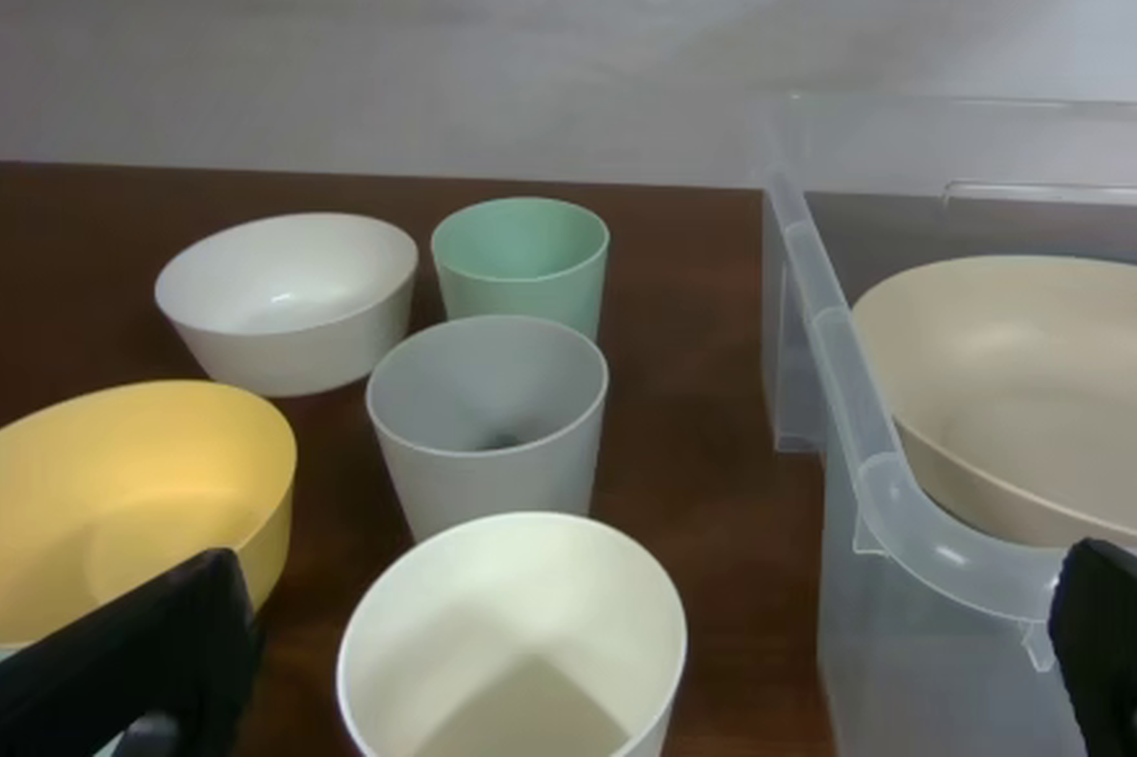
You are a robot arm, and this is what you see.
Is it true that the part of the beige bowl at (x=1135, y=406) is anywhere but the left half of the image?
Yes

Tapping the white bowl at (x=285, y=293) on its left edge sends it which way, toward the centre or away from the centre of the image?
Toward the centre

